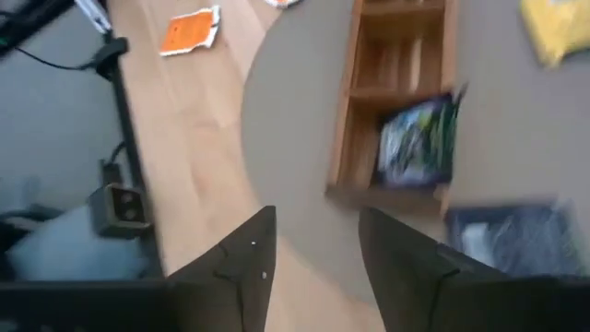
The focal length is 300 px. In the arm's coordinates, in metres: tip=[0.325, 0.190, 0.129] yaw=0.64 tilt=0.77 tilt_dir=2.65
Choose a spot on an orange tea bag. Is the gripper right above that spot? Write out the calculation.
Orange tea bag: pixel (194, 28)
Going straight down, the gripper lands at: (373, 244)
Gap right in the picture: about -0.198 m
Gap up in the picture: about 0.268 m
Picture right, in the arm's axes = (cos(yaw), sin(yaw)) = (cos(0.64), sin(0.64)) = (0.802, 0.597)
Picture up, in the arm's axes = (-sin(yaw), cos(yaw)) = (-0.597, 0.802)
Move = gap right * picture right + gap up * picture up = -0.198 * (0.802, 0.597) + 0.268 * (-0.597, 0.802) = (-0.319, 0.097) m
Goal = tip + move = (0.325, 0.190) + (-0.319, 0.097) = (0.006, 0.287) m
Distance to move = sqrt((-0.319)^2 + 0.097^2) = 0.333 m
Lined up (within 0.02 m)? 0.333 >= 0.02, so no
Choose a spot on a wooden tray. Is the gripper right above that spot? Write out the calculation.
Wooden tray: pixel (400, 58)
Going straight down, the gripper lands at: (373, 244)
Gap right in the picture: about 0.037 m
Gap up in the picture: about 0.160 m
Picture right, in the arm's axes = (cos(yaw), sin(yaw)) = (cos(0.64), sin(0.64)) = (0.802, 0.597)
Picture up, in the arm's axes = (-sin(yaw), cos(yaw)) = (-0.597, 0.802)
Move = gap right * picture right + gap up * picture up = 0.037 * (0.802, 0.597) + 0.160 * (-0.597, 0.802) = (-0.066, 0.150) m
Goal = tip + move = (0.325, 0.190) + (-0.066, 0.150) = (0.259, 0.340) m
Distance to move = sqrt((-0.066)^2 + 0.150^2) = 0.164 m
Lined up (within 0.02 m)? 0.164 >= 0.02, so no
